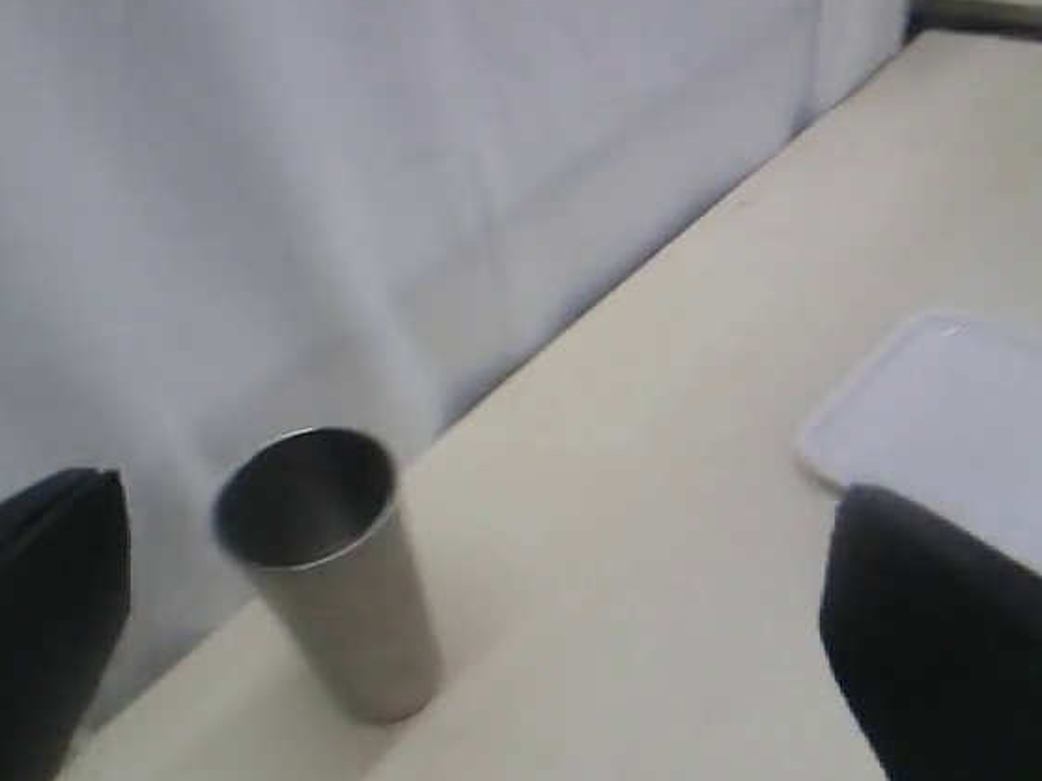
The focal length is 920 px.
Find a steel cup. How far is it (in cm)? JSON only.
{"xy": [333, 567], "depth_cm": 39.1}
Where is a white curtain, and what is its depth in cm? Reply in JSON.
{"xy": [361, 159], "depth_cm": 53.1}
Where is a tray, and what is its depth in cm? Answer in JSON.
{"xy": [957, 398], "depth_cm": 59.0}
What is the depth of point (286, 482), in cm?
45.9
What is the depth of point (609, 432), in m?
0.62
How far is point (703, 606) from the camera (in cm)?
50.3
